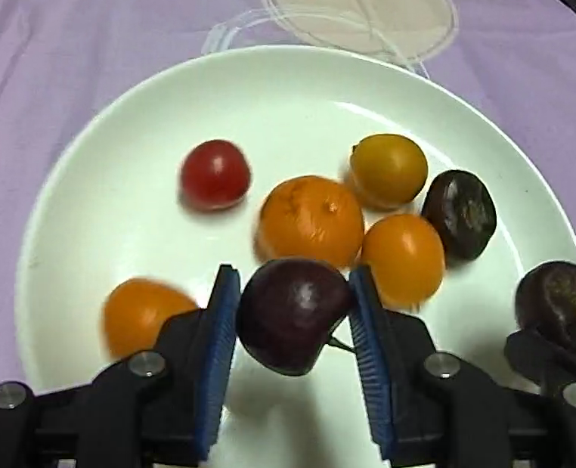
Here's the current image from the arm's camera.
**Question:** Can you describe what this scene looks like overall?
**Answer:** A white dish sits on a purple surface with several small round fruits or tomatoes in it. They come in orange, red and dark brownish-purple. A black gripper reaches in from the bottom of the picture.

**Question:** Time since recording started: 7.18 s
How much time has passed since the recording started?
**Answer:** 7.18 seconds have passed since the recording started.

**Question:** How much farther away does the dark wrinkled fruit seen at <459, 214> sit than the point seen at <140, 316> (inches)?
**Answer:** 2.2

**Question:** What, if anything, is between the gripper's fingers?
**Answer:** A dark, round, purplish-brown fruit with a shiny skin is between the fingers.

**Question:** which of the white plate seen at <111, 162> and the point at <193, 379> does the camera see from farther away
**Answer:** white plate seen at <111, 162>

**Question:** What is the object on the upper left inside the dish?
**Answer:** It is a small, round, shiny red fruit that looks like a cherry tomato.

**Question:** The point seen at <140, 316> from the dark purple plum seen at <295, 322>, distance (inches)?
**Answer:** 2.6

